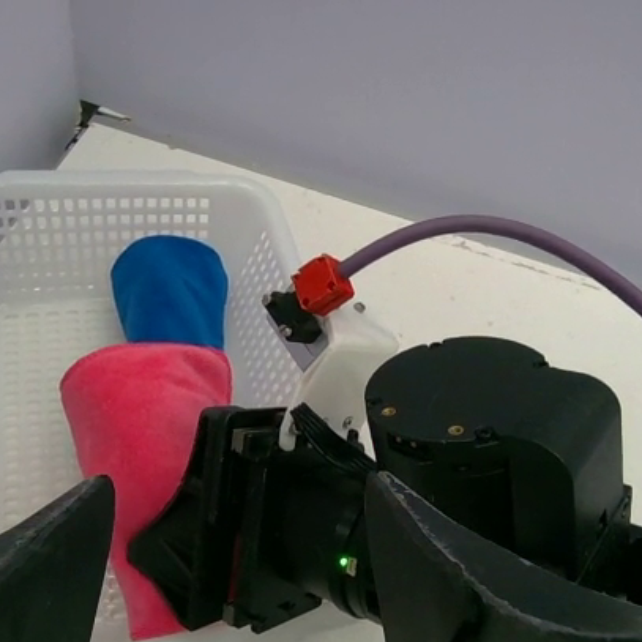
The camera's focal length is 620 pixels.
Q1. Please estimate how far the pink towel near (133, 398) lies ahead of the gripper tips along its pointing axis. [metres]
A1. 0.146 m.

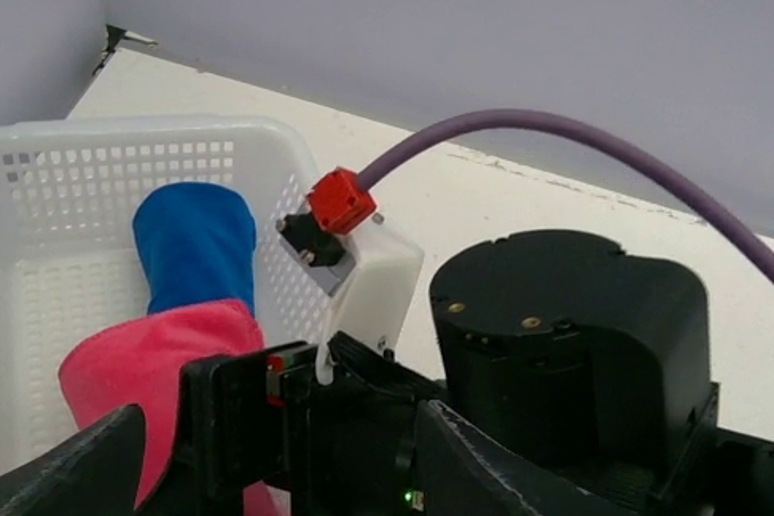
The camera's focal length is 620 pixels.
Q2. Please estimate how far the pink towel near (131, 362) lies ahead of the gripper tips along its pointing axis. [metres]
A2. 0.125 m.

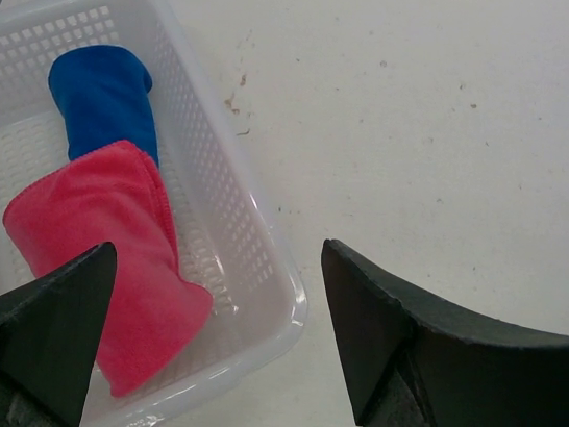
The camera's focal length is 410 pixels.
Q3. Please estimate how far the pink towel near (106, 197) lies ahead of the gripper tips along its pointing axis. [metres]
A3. 0.107 m.

